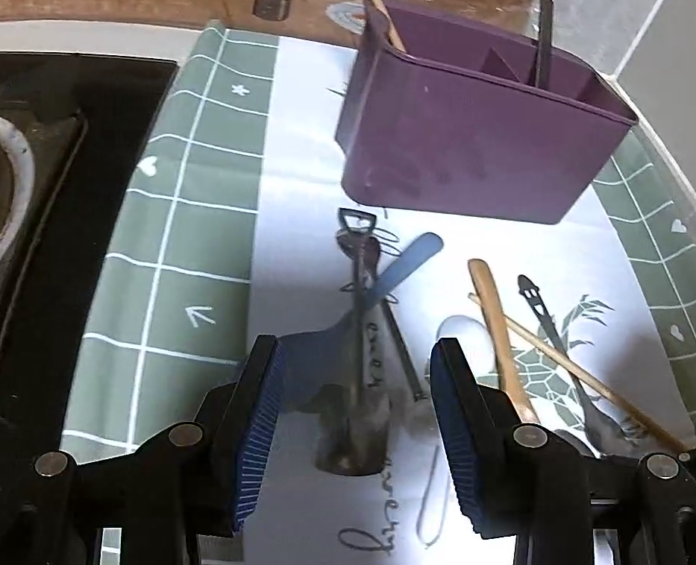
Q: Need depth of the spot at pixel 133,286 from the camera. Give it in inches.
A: 8.4 inches.
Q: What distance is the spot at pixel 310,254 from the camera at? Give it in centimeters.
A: 25.9 centimeters.
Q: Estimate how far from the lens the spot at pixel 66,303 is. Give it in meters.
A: 0.195 meters.
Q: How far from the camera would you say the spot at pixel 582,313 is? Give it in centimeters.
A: 28.8 centimeters.
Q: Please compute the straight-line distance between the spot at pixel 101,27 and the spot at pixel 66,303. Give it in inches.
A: 11.6 inches.
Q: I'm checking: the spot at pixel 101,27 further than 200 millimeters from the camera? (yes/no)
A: Yes.
